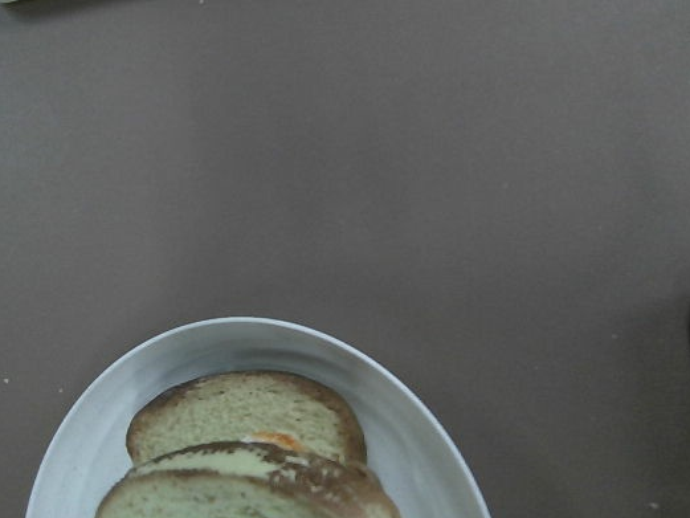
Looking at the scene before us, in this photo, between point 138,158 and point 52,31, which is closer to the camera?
point 138,158

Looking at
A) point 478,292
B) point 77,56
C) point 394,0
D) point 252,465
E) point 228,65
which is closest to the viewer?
point 252,465

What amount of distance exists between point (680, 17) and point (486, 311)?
13.4 cm

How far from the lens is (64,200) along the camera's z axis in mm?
315

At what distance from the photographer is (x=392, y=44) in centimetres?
27.5

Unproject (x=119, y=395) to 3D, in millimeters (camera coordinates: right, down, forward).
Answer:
(-100, 61, 267)

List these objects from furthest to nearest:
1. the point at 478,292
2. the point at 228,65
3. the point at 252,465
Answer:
the point at 228,65 > the point at 478,292 > the point at 252,465

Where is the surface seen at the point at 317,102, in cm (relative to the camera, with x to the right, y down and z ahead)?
(-1.3, -7.1, 28.1)

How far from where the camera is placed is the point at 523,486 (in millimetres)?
228

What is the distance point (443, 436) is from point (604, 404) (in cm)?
6.3

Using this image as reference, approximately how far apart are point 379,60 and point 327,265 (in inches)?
3.71

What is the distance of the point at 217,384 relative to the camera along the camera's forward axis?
0.251m

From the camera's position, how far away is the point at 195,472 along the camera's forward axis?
16.5 cm

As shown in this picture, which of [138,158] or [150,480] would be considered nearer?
[150,480]

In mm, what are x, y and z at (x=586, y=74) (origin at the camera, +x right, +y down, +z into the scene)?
(95, -73, 248)

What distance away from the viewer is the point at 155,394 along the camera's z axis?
269 millimetres

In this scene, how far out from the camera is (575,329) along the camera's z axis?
23.3cm

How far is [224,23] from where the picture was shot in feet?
0.994

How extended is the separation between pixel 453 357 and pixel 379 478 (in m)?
0.055

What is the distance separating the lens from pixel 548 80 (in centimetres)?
25.2

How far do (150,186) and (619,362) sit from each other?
223 millimetres

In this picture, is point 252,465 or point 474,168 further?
point 474,168

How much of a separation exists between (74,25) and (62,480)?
237 millimetres
